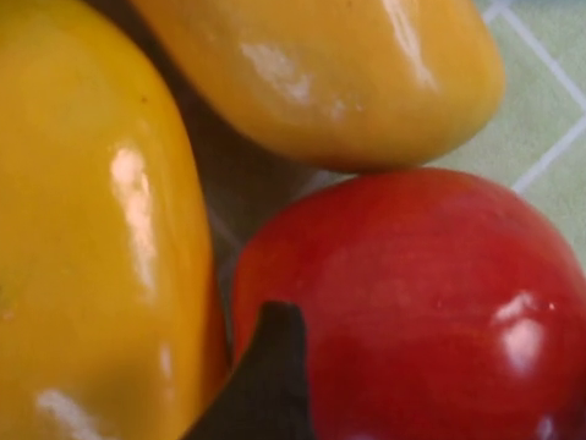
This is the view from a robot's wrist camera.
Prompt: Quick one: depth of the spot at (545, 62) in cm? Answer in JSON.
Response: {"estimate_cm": 20.9}

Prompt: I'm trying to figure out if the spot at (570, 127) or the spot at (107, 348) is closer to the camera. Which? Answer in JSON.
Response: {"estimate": "spot at (107, 348)"}

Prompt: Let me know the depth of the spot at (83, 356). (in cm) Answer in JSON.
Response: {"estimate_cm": 14.5}

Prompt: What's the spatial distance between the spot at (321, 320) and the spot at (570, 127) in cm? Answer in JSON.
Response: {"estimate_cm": 11.0}

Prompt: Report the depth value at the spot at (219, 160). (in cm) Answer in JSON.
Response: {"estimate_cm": 19.6}

